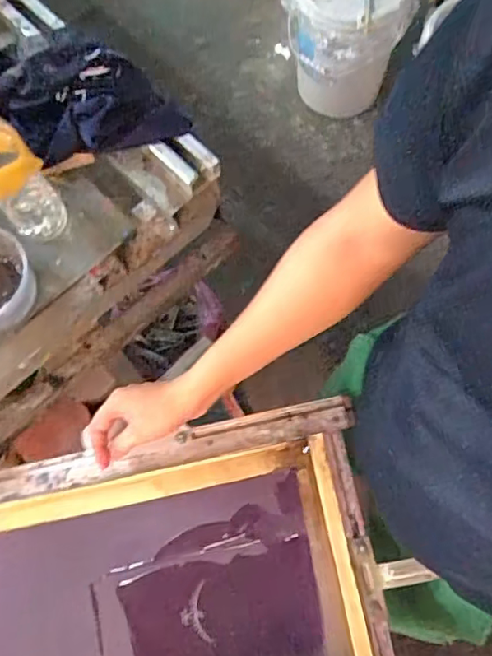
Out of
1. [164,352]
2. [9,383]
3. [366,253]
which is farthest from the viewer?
[164,352]

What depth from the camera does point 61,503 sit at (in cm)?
68.8

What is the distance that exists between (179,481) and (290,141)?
47.94 inches

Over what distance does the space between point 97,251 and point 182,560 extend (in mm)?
380

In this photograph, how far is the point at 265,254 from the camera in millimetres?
1539

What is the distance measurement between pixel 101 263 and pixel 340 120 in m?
1.198

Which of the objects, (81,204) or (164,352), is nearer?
(81,204)

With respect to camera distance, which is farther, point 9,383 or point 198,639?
point 9,383

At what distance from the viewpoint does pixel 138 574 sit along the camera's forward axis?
66.1 centimetres

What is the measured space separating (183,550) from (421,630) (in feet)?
1.102

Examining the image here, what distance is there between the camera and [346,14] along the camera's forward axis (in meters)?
1.344

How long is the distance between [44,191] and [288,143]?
42.10 inches

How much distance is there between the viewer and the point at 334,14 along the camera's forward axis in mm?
1364

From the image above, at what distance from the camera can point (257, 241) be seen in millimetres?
1554

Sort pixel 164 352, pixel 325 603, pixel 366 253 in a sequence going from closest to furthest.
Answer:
pixel 366 253, pixel 325 603, pixel 164 352

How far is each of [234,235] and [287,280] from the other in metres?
0.350

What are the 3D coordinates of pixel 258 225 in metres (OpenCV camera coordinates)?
(0.037, -0.283, 1.569)

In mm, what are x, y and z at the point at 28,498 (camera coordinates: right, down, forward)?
(-255, 200, 688)

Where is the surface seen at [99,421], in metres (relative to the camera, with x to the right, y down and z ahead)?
(-0.159, 0.101, 0.632)

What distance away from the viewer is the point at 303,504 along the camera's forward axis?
65.4 centimetres

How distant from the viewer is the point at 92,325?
76.6 centimetres

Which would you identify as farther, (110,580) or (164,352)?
(164,352)

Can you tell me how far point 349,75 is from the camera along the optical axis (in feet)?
4.829
